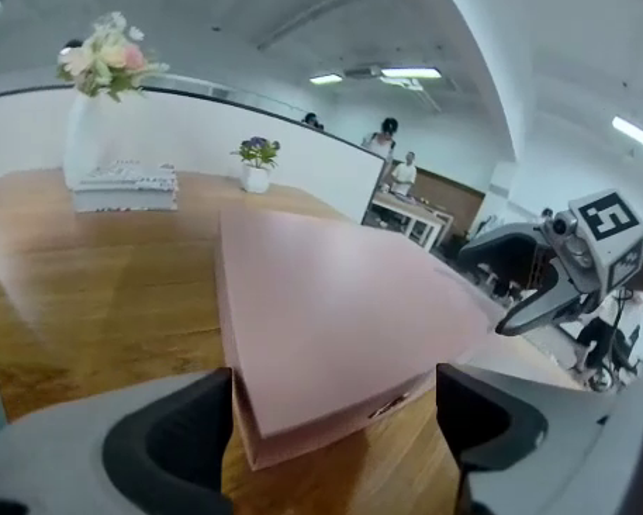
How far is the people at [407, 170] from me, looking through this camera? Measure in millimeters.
roughly 3928 mm
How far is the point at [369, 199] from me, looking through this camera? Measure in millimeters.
roughly 1133 mm
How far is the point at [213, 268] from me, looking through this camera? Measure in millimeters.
roughly 227 mm
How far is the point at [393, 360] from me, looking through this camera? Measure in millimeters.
roughly 112 mm
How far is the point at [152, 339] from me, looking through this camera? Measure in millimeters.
roughly 128 mm
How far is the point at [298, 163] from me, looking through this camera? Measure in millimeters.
roughly 793 mm
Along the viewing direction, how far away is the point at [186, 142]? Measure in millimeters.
roughly 538 mm
